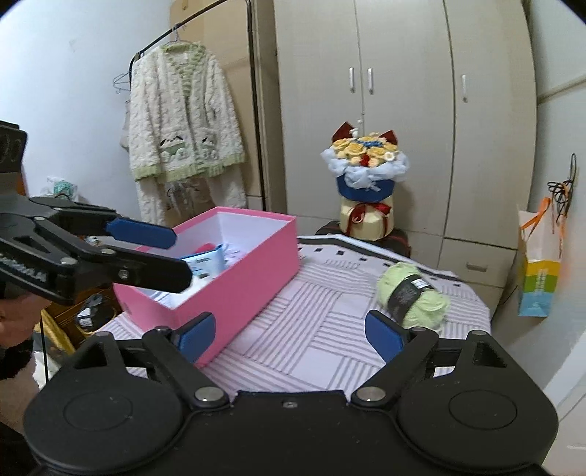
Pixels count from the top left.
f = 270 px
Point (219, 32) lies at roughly 108.2 cm from the camera.
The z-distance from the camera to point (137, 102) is 87.0 cm.
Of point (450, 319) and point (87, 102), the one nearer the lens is point (450, 319).
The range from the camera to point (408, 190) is 98.0 cm.
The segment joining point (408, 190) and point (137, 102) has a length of 116.0 cm.
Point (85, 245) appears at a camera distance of 10.5 cm.
